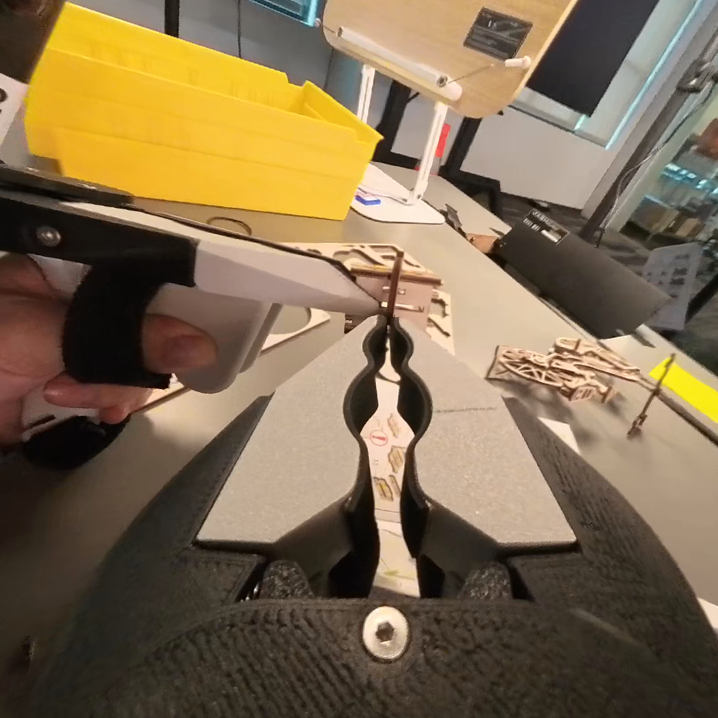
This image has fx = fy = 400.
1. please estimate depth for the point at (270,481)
77 millimeters
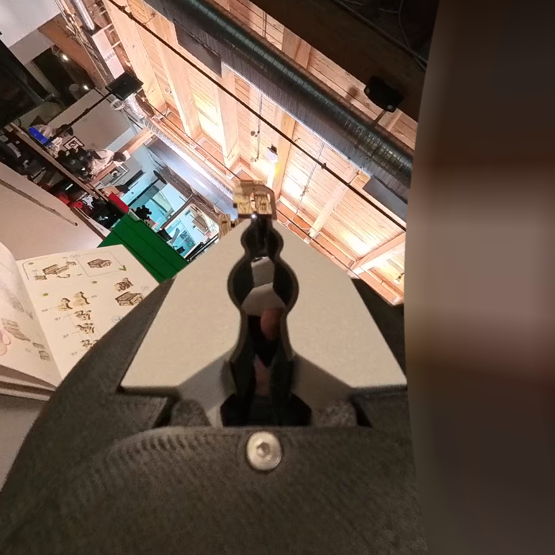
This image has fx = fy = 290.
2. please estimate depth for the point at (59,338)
189 millimeters
